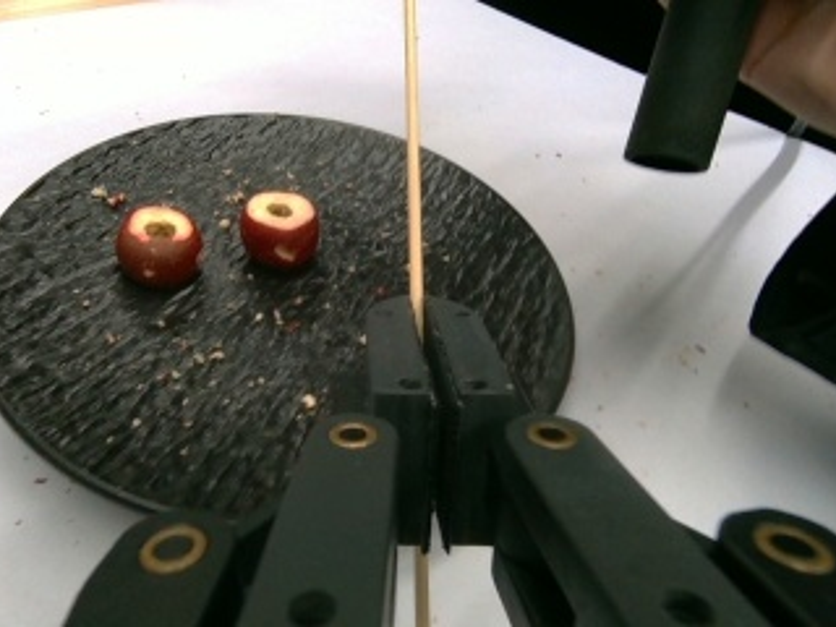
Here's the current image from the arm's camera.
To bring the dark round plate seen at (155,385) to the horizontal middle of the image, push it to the right.
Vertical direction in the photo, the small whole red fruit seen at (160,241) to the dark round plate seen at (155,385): down.
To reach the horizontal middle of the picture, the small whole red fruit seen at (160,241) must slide right.
